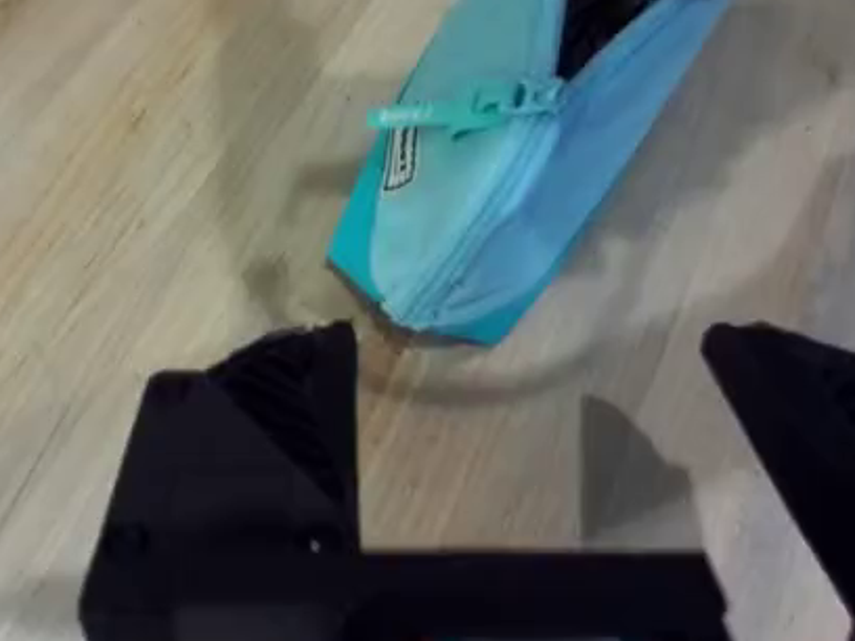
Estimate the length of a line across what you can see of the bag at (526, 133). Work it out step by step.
Physical span: about 8.4 cm
Edge pixels: (420, 64), (608, 187)
Span in the image = sqrt((608 - 420)^2 + (187 - 64)^2) = 225 px
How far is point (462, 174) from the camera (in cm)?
23.6
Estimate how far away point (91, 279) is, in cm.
29.5
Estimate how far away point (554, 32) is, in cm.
23.1
